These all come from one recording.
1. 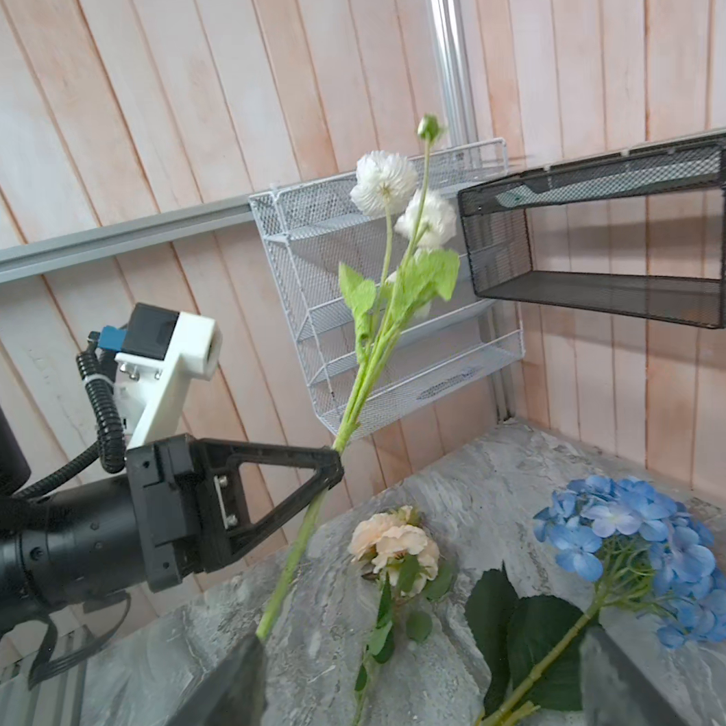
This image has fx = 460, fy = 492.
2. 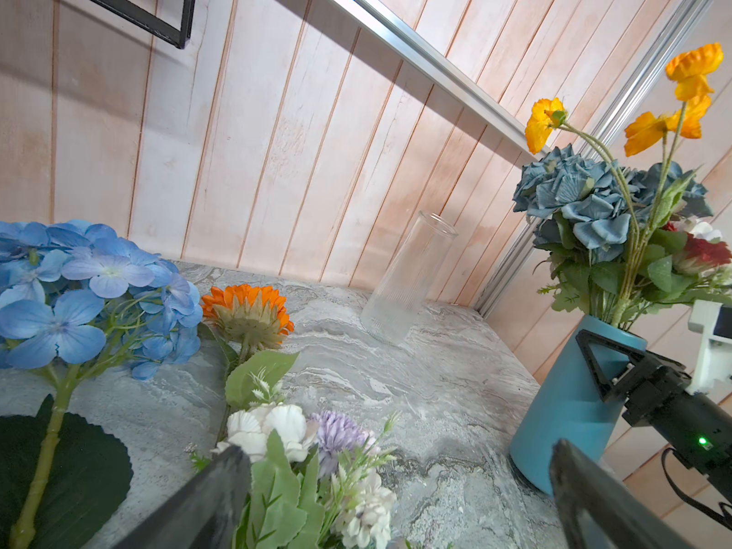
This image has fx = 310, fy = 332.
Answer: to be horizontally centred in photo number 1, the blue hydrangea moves left.
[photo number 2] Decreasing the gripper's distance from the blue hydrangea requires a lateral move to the left.
